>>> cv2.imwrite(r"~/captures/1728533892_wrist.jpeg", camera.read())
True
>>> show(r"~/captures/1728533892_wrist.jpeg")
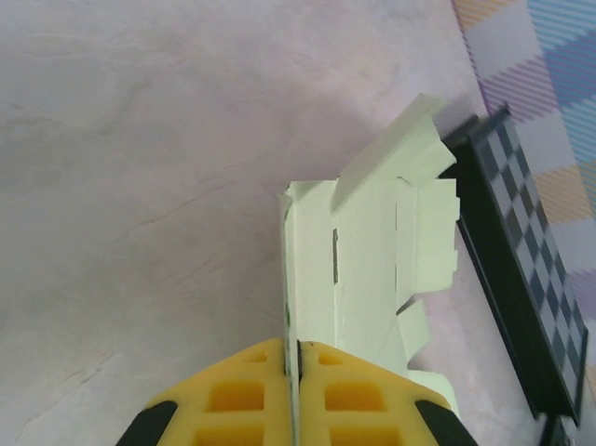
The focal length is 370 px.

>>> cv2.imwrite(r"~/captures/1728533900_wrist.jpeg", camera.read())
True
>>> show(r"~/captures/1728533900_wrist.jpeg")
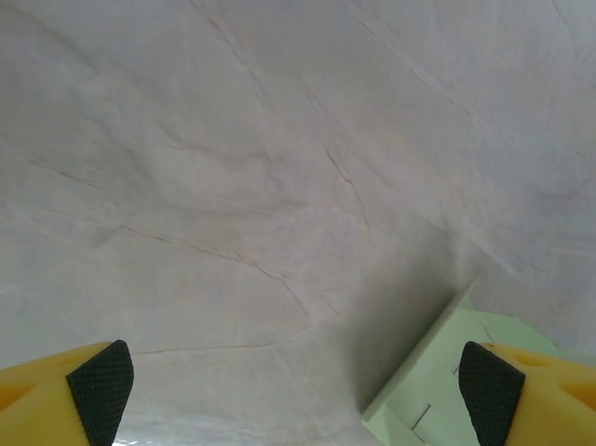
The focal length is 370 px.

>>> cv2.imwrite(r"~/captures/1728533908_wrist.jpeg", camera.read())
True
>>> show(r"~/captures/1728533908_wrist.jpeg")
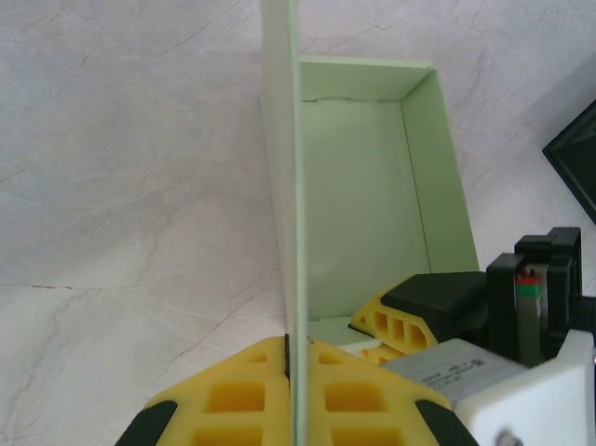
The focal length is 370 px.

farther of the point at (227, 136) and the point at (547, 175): The point at (547, 175).
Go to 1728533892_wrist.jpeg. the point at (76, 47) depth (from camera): 16.3cm.
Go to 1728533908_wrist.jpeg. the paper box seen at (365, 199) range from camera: 23.4cm.
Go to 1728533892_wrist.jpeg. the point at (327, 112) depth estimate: 27.8cm.
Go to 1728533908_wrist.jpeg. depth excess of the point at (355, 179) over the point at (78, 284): 5.0cm.
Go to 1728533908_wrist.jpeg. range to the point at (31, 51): 20.0cm.
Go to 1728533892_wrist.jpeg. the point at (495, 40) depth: 57.5cm.
